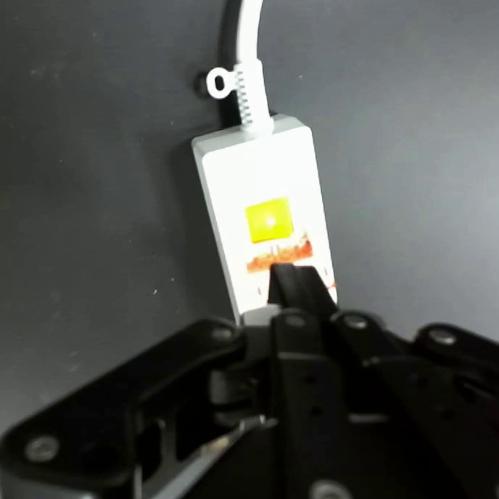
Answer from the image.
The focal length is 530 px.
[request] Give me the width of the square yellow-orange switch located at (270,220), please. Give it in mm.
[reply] ~20 mm
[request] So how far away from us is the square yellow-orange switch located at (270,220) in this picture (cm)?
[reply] ~24.2 cm
